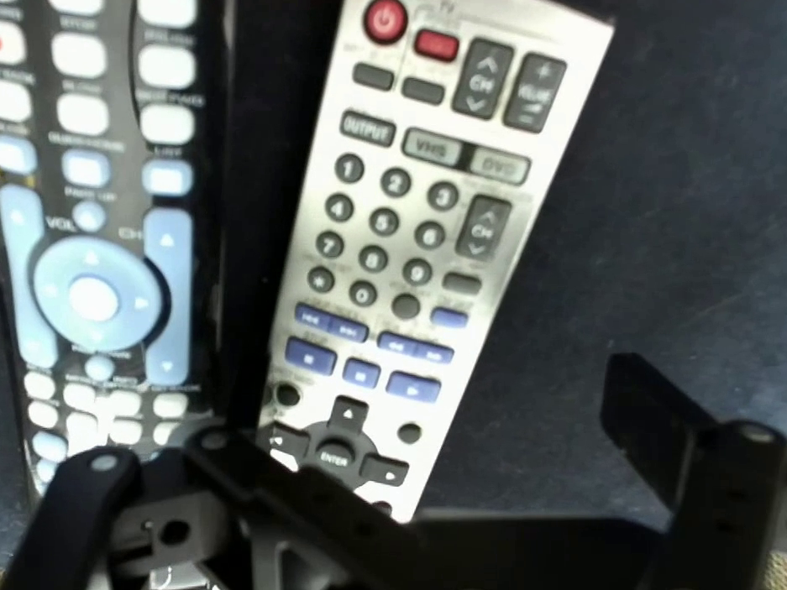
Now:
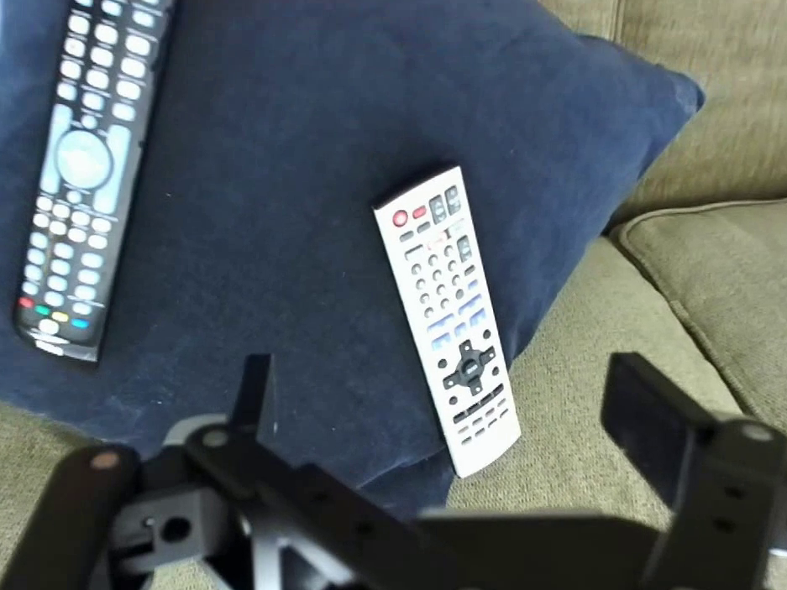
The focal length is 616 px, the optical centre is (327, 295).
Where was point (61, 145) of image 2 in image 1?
[37, 270]
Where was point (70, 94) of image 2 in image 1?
[21, 153]
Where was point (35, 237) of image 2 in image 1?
[42, 441]
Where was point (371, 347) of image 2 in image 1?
hidden
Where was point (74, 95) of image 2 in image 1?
[30, 153]
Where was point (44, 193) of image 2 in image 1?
[31, 361]
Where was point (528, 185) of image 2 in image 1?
out of view
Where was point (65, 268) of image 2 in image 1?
hidden
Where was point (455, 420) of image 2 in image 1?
out of view
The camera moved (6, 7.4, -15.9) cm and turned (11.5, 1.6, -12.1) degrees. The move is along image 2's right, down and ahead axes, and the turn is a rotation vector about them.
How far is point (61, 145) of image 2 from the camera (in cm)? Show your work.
Match in image 1: (37, 270)
Lens distortion: small
Corrected for the turn = (37, 270) rotated by (-11.5, -1.6, 12.1) degrees = (14, 330)
Disparity in y = 330 - 145 = 185 px
Pixels from centre = 330 - 295 = 35 px
Depth = (focal length * move down - pixels from centre * move ahead) / disparity = (616 * 7.4 - 35 * (-15.9)) / 185 = (4558.4 - (-556.5)) / 185 = 5114.9 / 185 = 27.6 cm
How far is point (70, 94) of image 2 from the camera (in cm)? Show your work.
Match in image 1: (21, 153)
Lens distortion: small
Corrected for the turn = (21, 153) rotated by (-11.5, -1.6, 12.1) degrees = (34, 216)
Disparity in y = 216 - 94 = 122 px
Pixels from centre = 216 - 295 = -79 px
Depth = (focal length * move down - pixels from centre * move ahead) / disparity = (616 * 7.4 - (-79) * (-15.9)) / 122 = (4558.4 - 1256.1) / 122 = 3302.3 / 122 = 27.1 cm
